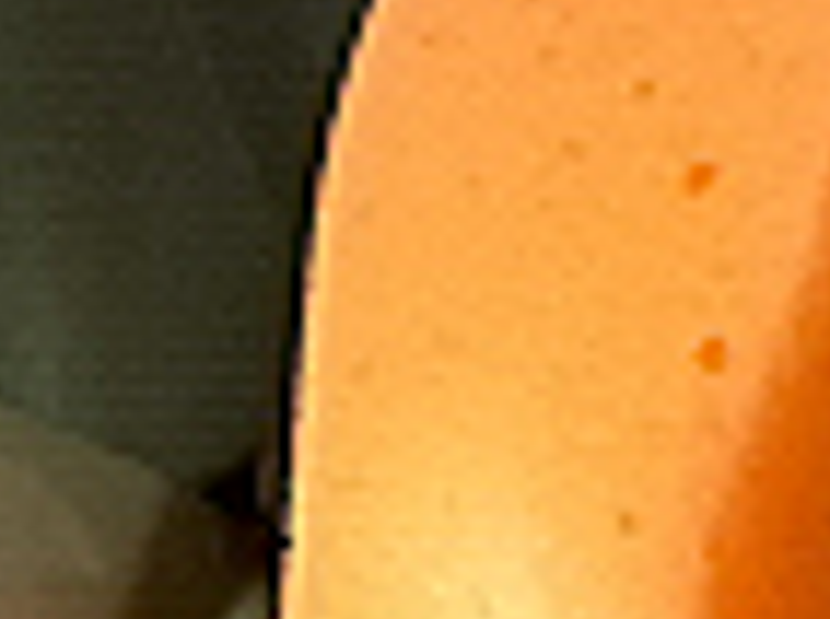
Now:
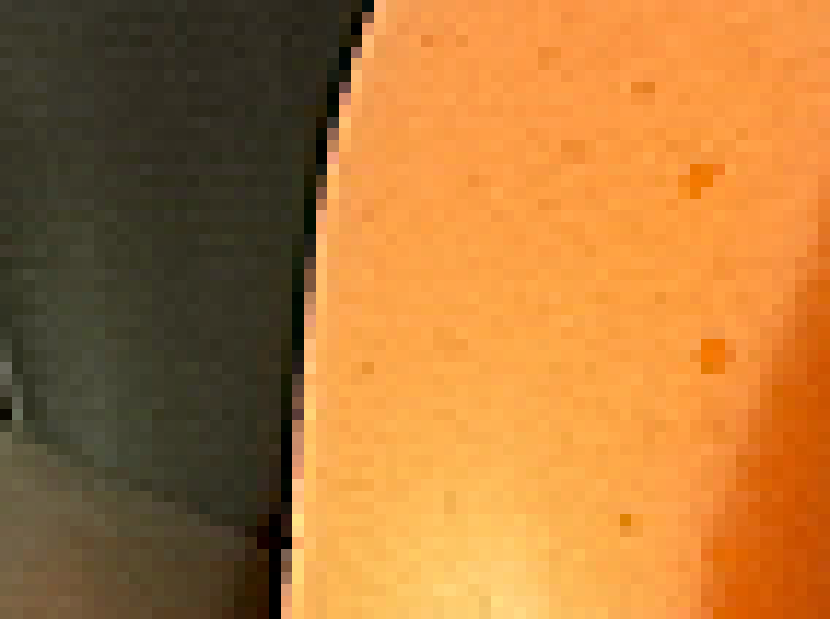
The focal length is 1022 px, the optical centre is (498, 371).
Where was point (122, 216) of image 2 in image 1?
[74, 193]
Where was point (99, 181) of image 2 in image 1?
[51, 158]
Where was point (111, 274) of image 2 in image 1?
[62, 250]
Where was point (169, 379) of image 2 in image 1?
[119, 352]
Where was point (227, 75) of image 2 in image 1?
[176, 56]
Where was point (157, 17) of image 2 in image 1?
out of view
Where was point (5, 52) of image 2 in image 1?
out of view
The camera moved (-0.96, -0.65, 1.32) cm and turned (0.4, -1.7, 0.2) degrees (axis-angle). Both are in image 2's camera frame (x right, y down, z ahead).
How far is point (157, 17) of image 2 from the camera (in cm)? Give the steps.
Same point in image 1: out of view, so can't triangulate
Depth ~ 32.9 cm
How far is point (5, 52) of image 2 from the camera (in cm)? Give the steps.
Same point in image 1: out of view, so can't triangulate
Depth ~ 37.4 cm
